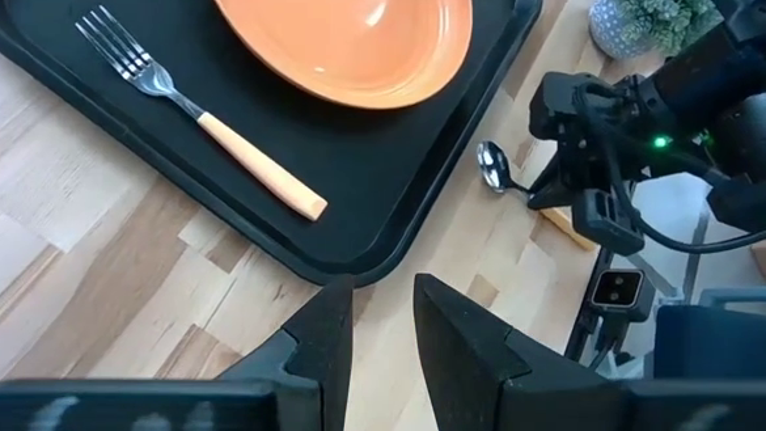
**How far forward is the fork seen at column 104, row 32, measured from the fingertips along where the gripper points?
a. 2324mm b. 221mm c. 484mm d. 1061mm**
b

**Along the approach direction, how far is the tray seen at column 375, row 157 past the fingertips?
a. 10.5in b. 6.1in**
a

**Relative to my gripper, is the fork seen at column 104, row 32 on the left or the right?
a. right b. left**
b

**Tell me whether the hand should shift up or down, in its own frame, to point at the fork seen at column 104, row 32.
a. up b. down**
a

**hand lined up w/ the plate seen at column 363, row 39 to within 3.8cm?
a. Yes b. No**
b

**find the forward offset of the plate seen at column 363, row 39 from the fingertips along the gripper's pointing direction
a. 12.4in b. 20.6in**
a

